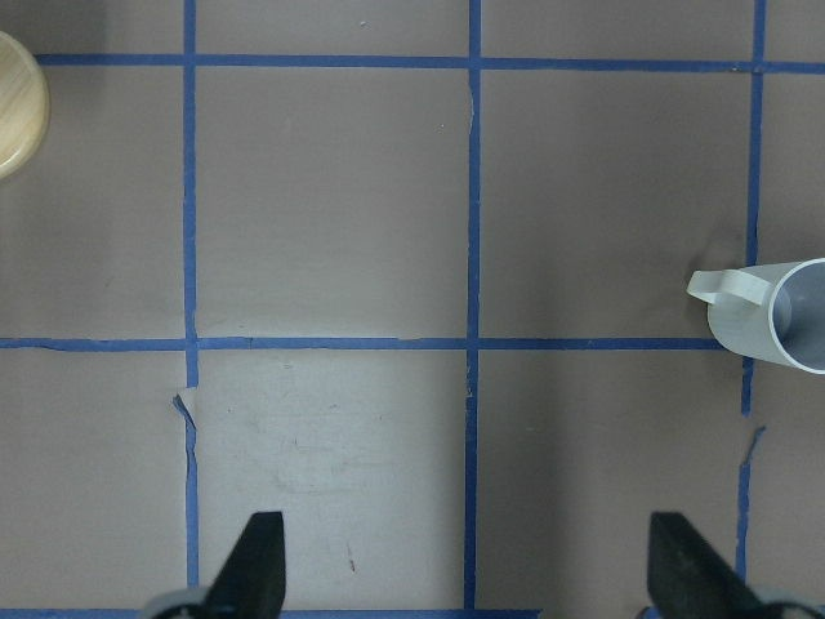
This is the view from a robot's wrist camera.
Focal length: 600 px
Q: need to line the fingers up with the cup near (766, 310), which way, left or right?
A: right
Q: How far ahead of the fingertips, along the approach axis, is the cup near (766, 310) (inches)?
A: 11
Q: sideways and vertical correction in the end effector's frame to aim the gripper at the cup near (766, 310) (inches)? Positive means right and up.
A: (9, 1)
